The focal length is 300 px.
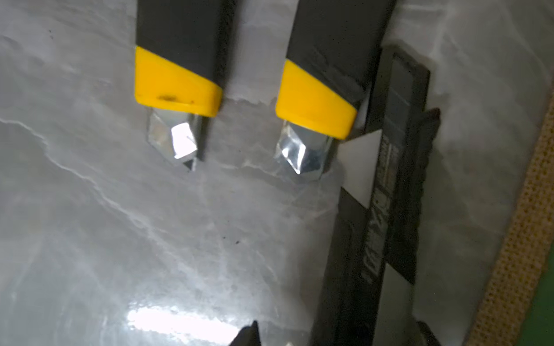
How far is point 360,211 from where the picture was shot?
102mm

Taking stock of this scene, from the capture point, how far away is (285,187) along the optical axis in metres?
0.120

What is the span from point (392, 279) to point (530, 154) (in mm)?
73

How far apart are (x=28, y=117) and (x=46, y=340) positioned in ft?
0.272

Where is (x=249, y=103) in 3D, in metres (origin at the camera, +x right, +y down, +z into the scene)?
(-0.010, -0.026, 0.121)

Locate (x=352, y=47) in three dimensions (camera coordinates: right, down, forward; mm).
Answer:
(27, -41, 101)

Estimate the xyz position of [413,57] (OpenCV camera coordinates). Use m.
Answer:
(0.054, -0.043, 0.111)

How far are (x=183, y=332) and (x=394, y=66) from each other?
12.6 centimetres

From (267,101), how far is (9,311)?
0.423 feet

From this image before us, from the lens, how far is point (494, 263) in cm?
10.7

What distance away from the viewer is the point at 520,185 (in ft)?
0.343

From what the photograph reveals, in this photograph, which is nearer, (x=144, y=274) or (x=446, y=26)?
(x=446, y=26)

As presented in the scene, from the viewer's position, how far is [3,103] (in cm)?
13.6

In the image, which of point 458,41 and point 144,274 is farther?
point 144,274

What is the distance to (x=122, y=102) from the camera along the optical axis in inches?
5.07

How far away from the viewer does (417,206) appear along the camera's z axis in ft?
0.327

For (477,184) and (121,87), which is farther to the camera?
(121,87)

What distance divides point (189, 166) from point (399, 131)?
79 mm

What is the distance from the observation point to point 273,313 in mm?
122

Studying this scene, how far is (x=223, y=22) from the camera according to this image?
0.111 metres

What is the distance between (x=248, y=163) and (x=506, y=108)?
104mm
